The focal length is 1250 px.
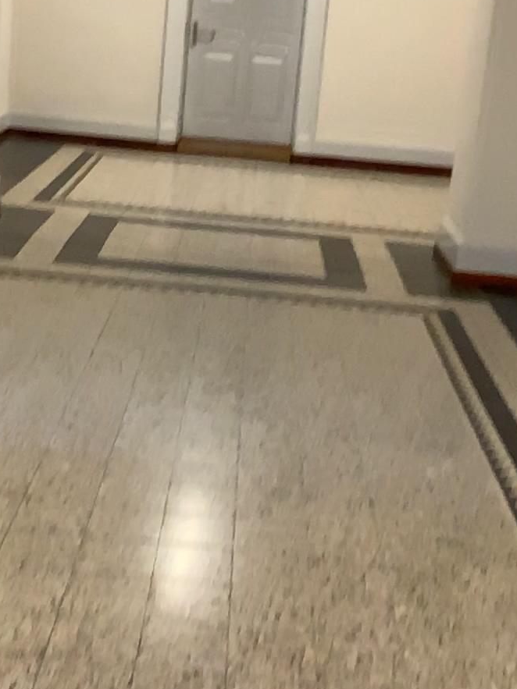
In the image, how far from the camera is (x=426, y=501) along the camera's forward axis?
3.83m

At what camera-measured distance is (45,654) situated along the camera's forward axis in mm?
2810

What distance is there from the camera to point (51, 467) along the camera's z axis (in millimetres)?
3796

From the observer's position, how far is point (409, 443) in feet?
14.0

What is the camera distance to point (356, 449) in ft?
13.7

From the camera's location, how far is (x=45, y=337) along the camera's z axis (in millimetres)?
4970
